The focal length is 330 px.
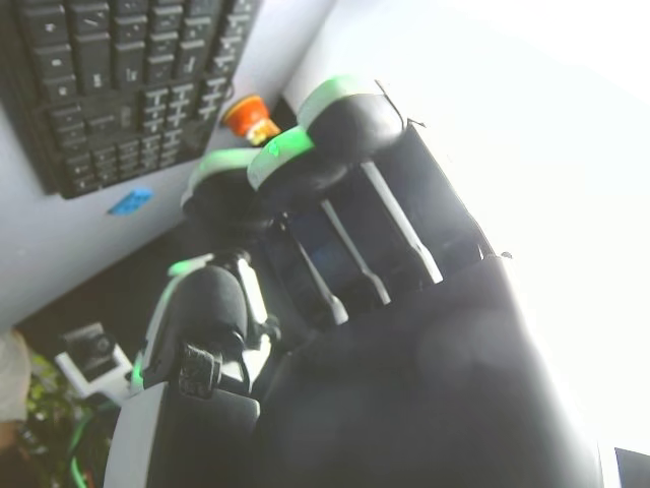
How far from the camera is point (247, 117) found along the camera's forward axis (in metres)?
0.40
